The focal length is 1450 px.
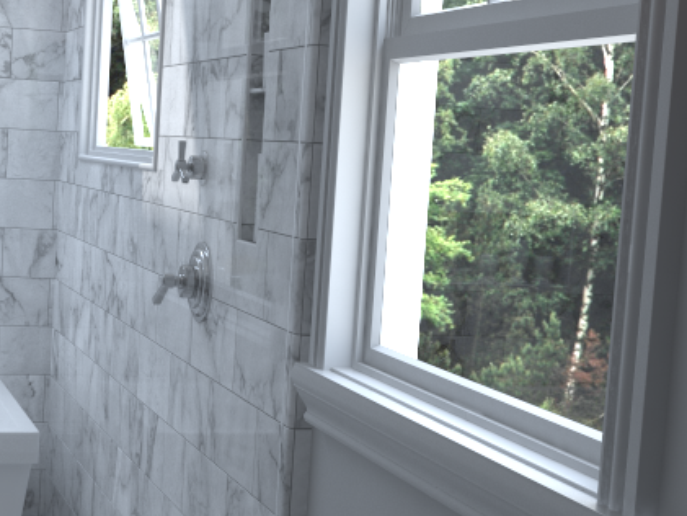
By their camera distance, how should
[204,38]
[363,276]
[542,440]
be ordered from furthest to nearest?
[204,38] → [363,276] → [542,440]

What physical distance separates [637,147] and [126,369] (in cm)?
434

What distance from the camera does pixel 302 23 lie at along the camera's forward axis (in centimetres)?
574

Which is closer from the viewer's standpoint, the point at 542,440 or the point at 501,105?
the point at 542,440

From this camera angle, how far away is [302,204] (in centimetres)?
245

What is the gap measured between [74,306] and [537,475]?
482 centimetres

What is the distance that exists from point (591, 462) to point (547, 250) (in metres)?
11.3

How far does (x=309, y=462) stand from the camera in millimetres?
2489

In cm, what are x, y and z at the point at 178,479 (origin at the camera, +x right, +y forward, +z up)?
(-60, 522, -80)

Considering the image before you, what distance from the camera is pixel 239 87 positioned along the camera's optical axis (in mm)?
5746

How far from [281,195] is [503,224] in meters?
7.77

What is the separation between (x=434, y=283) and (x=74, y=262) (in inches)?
275

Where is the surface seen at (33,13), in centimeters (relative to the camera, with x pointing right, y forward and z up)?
(-152, 698, 120)

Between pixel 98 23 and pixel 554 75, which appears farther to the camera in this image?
pixel 554 75

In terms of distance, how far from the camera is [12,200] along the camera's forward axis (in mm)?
6611

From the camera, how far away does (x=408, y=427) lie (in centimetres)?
199

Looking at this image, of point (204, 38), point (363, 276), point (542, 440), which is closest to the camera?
point (542, 440)

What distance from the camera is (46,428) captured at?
6.41 meters

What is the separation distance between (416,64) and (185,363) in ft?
4.54

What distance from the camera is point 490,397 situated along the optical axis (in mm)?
1961

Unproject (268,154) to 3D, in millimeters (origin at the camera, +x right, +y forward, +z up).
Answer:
(-288, 5537, 395)

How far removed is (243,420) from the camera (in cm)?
509

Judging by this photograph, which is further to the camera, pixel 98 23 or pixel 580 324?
pixel 580 324
